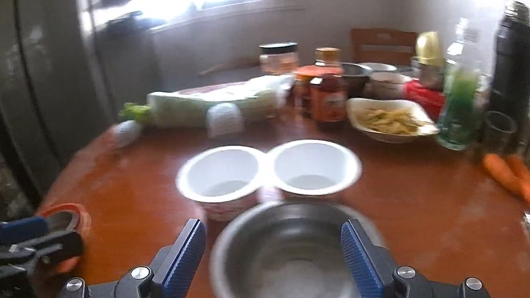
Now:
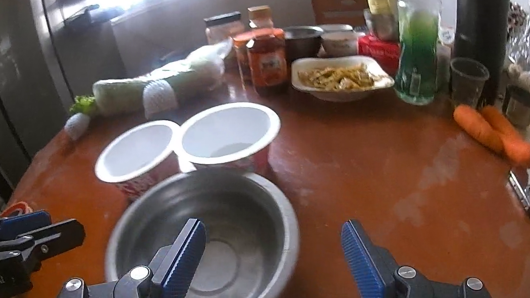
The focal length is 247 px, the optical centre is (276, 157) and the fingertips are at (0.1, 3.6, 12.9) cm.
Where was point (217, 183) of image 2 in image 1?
[311, 212]
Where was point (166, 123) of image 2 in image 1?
[247, 149]
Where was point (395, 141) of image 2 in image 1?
[435, 182]
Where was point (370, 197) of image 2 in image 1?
[420, 228]
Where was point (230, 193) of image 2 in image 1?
[320, 221]
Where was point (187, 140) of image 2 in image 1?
[277, 170]
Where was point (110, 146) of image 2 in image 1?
[189, 163]
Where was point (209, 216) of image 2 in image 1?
[298, 239]
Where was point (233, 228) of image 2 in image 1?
[319, 250]
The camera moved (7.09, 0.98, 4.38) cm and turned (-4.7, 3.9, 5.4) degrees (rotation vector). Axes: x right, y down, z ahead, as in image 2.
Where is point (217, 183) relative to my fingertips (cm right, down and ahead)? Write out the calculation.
Same point in image 1: (311, 212)
Lens distortion: small
Corrected for the turn = (311, 212) rotated by (4.7, -3.9, -5.4) degrees = (298, 188)
Shift in x = 298 - 217 = 81 px
Pixels from centre = 298 - 276 = 22 px
Depth = (focal length · move right - pixels from centre · move ahead) / shift = (247 · 7.09 - 22 · 4.38) / 81 = (1751.23 - 96.36) / 81 = 1654.87 / 81 = 20.4 cm
Right of the camera = (x - centre x) · depth / focal length = (217 - 276) · 20.4 / 247 = -4.9 cm
Down from the camera = (y - centre y) · depth / focal length = (183 - 157) · 20.4 / 247 = 2.1 cm
From the fingertips = (right, down, depth) - fingertips = (-4.9, 2.1, 20.4) - (0.1, 3.6, 12.9) = (-5.0, -1.5, 7.5) cm
If I closed now, would that point be between the fingertips? no
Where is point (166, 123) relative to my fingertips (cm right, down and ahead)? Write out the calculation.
Same point in image 1: (247, 149)
Lens distortion: too large to triangulate
Estimated depth ≈ 27.4 cm
Right of the camera ≈ -13.3 cm
Down from the camera ≈ -4.2 cm
From the fingertips = (right, down, depth) - fingertips = (-13.3, -4.2, 27.4) - (0.1, 3.6, 12.9) = (-13.4, -7.8, 14.5) cm
If I closed now, would that point be between the fingertips? no
